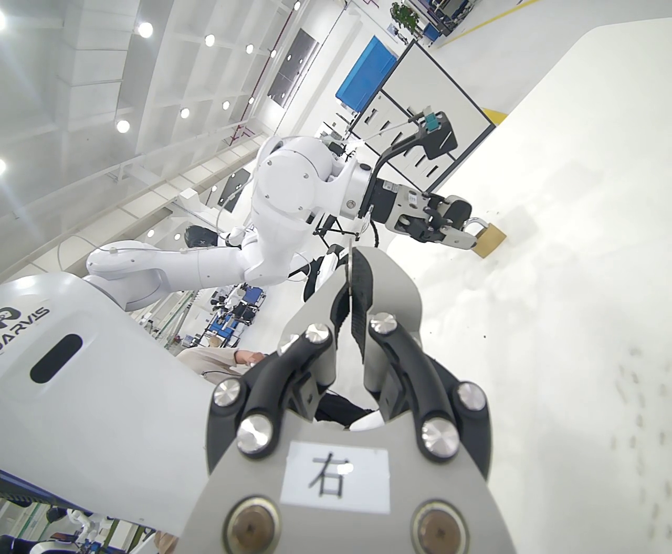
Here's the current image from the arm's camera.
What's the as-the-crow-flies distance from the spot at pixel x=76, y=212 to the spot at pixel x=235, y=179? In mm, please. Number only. 2787
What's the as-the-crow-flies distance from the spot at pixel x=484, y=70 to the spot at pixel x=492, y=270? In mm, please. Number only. 3329
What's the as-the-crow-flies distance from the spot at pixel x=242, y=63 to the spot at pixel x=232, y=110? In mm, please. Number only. 937
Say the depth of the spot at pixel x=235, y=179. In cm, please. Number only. 531.5
